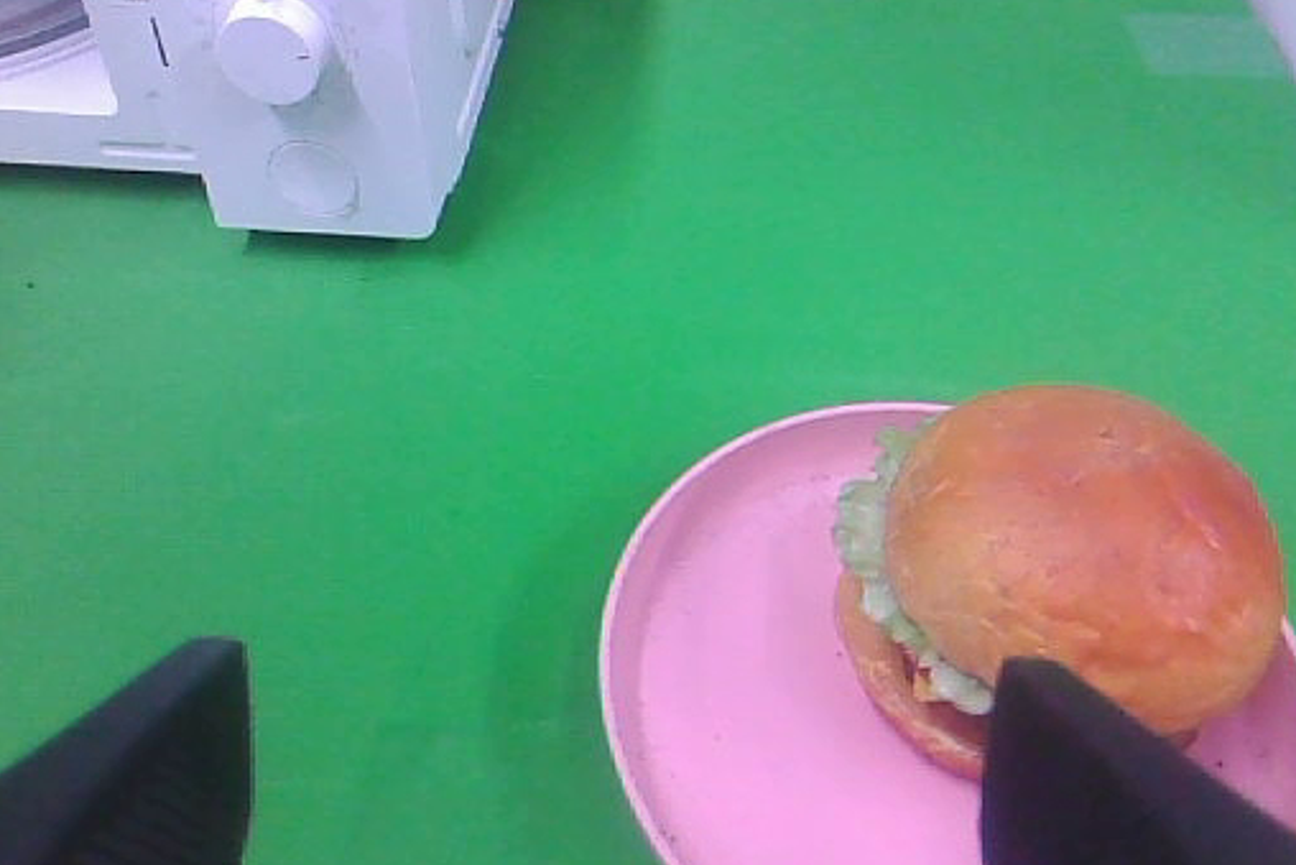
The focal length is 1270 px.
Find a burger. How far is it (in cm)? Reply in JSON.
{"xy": [1080, 570], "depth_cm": 31.8}
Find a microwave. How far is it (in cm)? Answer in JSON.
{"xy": [363, 19], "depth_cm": 45.2}
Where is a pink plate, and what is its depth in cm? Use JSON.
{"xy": [761, 731], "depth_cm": 38.2}
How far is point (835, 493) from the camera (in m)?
0.441
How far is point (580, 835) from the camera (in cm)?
36.5
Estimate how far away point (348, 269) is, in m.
0.533
